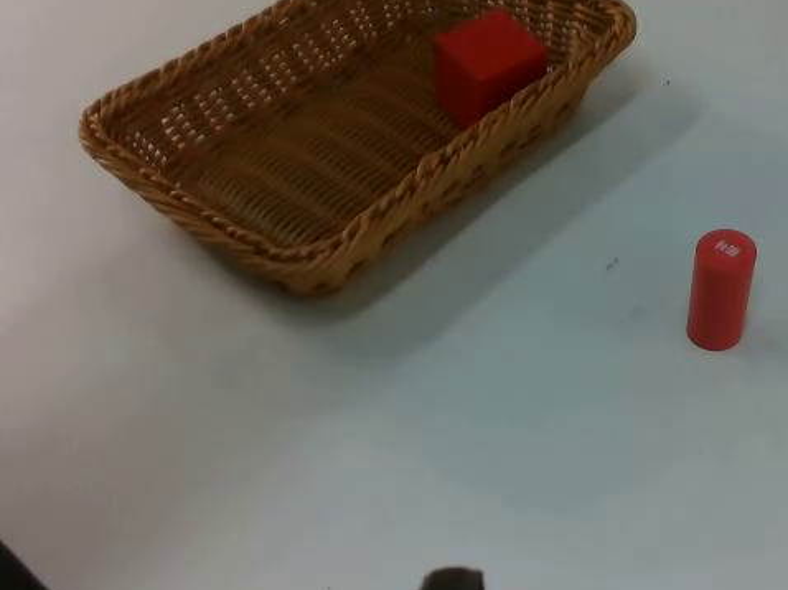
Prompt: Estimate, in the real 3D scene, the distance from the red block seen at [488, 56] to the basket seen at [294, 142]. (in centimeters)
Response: 13.3

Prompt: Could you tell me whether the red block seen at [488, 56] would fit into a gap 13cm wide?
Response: Yes

